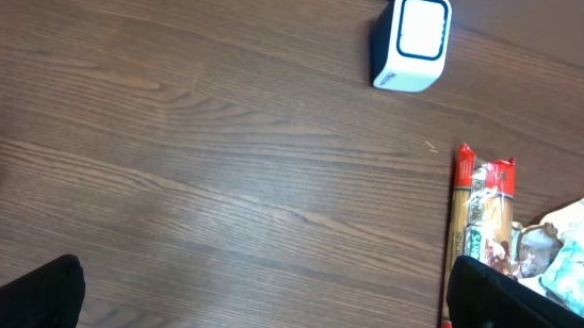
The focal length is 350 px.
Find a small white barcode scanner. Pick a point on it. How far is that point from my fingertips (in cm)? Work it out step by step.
Where the fingertips would meet: at (257, 275), depth ≈ 9.5 cm
Small white barcode scanner: at (409, 36), depth ≈ 47.7 cm
Ahead = object depth − fingertip depth = 47.7 − 9.5 = 38.2 cm
Right of the fingertips ≈ 20.7 cm
Down from the fingertips ≈ -19.5 cm
Total distance = √(ahead² + right² + down²) = √(38.2² + 20.7² + (-19.5)²) = 47.6 cm
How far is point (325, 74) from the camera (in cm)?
52.0
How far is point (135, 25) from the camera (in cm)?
48.0
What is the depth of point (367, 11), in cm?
56.0
